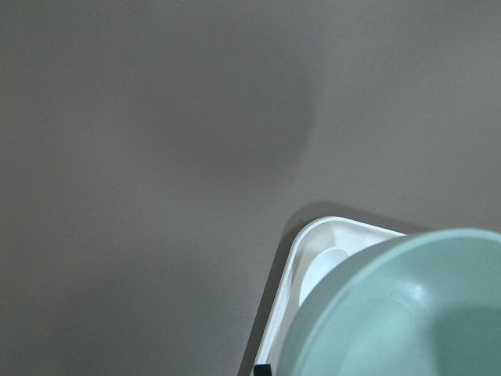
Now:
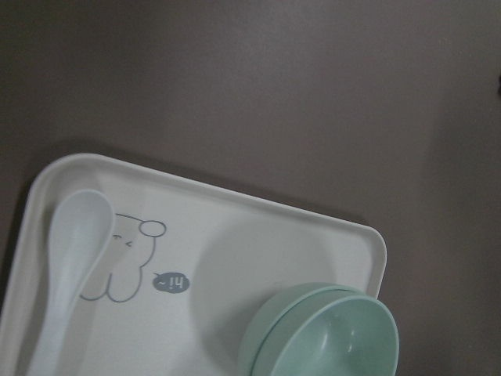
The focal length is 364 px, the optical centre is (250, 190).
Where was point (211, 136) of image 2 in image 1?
[420, 194]
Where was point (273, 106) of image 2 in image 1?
[474, 164]
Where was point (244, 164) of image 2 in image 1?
[444, 216]
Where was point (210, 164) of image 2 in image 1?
[417, 217]
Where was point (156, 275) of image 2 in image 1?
hidden
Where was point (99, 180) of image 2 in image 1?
[334, 233]
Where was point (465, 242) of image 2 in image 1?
out of view
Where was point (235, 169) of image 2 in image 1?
[435, 221]
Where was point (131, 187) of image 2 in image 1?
[356, 238]
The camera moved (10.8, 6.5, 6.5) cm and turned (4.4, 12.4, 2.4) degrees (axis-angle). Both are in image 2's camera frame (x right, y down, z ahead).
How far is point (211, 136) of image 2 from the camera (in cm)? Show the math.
Same point in image 1: (420, 194)
Lens distortion: small
Without the rotation = (420, 194) rotated by (-4.4, -12.4, -2.4) degrees = (333, 216)
Shift in x = 333 − 211 = 122 px
Pixels from centre = 333 − 250 = 83 px
Depth = (focal length × move right − pixels from centre × move ahead) ÷ shift = (364 × 10.8 − 83 × 6.5) ÷ 122 = (3931.2 − 539.5) ÷ 122 = 3391.7 ÷ 122 = 27.8 cm
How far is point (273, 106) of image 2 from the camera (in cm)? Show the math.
Same point in image 1: (474, 164)
Lens distortion: small
Without the rotation = (474, 164) rotated by (-4.4, -12.4, -2.4) degrees = (376, 186)
Shift in x = 376 − 273 = 103 px
Pixels from centre = 376 − 250 = 126 px
Depth = (focal length × move right − pixels from centre × move ahead) ÷ shift = (364 × 10.8 − 126 × 6.5) ÷ 103 = (3931.2 − 819) ÷ 103 = 3112.2 ÷ 103 = 30.2 cm
